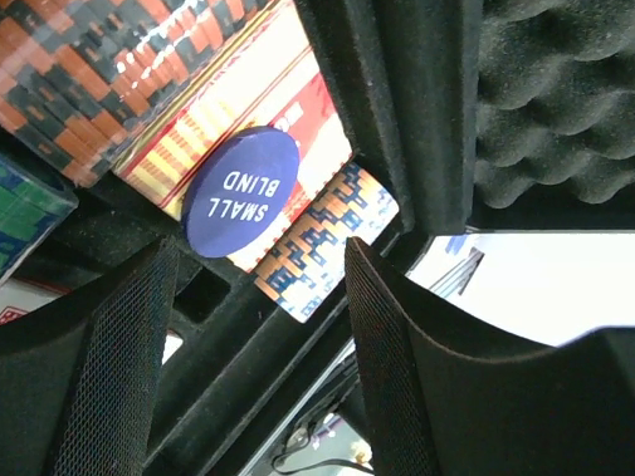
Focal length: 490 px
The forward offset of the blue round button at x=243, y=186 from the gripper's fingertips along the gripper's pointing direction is 1.7 cm.
